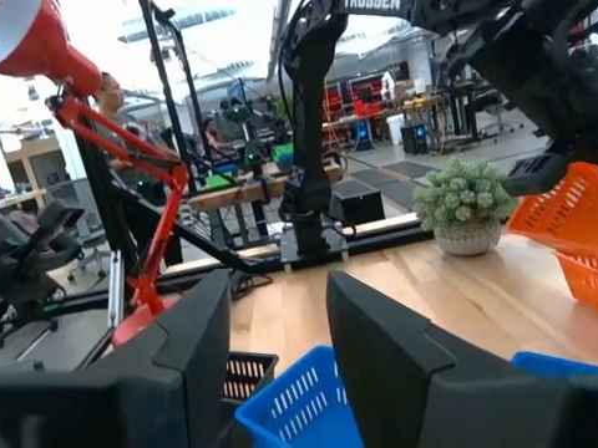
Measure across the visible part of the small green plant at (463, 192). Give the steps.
Real size ≈ 10.1 cm
Opposite edges: (459, 160), (467, 224)
Size in the image = √((467 - 459)² + (224 - 160)²) = 64 px
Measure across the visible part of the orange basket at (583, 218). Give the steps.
Real size ≈ 8.8 cm
Opposite edges: (574, 251), (592, 165)
Size in the image = √((592 - 574)² + (251 - 165)²) = 88 px
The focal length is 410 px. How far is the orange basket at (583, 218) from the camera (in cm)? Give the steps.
Distance = focal length · real size / size in the image = 410 · 8.8 / 88 = 41.0 cm
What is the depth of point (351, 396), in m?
0.089
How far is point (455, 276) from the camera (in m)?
0.605
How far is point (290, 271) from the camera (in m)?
0.792
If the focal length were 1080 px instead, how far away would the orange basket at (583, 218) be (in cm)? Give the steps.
Distance = focal length · real size / size in the image = 1080 · 8.8 / 88 = 108.0 cm
